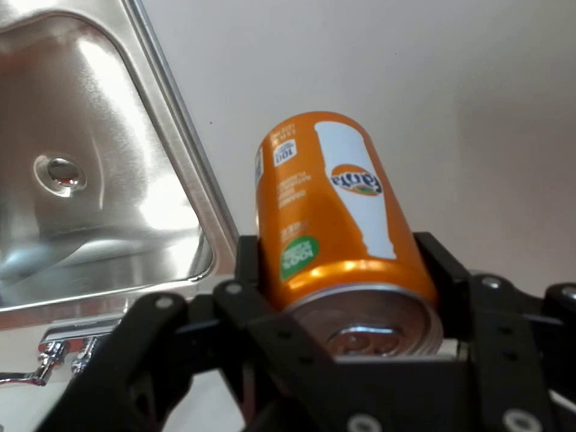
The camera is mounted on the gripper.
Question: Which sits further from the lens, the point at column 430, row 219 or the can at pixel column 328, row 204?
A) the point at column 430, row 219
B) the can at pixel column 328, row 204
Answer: A)

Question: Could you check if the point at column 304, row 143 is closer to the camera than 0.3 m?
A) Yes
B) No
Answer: A)

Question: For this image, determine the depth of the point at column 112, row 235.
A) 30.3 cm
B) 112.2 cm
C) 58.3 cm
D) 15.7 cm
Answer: C)

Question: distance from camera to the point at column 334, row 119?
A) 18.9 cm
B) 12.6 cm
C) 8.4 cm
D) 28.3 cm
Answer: A)

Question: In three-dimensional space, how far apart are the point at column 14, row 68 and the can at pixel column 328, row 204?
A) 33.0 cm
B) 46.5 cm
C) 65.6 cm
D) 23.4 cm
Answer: B)

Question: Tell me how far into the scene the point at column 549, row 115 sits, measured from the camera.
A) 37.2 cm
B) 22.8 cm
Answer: A)

